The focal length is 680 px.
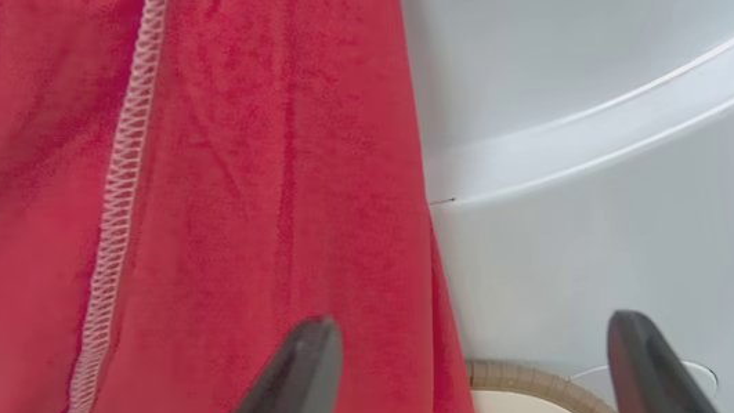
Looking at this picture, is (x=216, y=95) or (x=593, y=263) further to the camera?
(x=593, y=263)

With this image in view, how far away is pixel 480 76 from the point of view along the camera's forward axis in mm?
207

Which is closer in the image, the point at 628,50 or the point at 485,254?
the point at 628,50

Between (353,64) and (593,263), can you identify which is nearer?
(353,64)

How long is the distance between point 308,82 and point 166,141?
0.114 feet

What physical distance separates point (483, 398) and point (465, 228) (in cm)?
9.4

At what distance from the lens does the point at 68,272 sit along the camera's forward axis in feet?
0.572

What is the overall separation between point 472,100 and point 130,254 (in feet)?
0.345

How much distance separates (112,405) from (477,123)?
0.134m

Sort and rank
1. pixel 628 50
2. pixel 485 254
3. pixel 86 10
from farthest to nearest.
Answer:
pixel 485 254, pixel 628 50, pixel 86 10

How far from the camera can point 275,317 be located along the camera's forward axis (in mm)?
194

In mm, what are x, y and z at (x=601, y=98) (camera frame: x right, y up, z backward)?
(71, 33, -199)

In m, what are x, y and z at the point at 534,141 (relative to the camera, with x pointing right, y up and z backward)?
(0.052, 0.020, -0.209)

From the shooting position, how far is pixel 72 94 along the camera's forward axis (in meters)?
0.157

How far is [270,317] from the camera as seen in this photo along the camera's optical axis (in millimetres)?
194

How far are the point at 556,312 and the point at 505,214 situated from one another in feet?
0.221

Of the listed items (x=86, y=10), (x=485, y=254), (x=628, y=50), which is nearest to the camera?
(x=86, y=10)

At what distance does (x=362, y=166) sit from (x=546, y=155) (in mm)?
69

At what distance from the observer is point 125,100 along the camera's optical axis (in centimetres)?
15.7

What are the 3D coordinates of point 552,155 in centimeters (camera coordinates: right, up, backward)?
(5.9, 1.7, -21.3)

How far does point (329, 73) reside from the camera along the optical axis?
0.531ft

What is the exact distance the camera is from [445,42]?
203 mm

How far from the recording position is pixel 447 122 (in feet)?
0.701
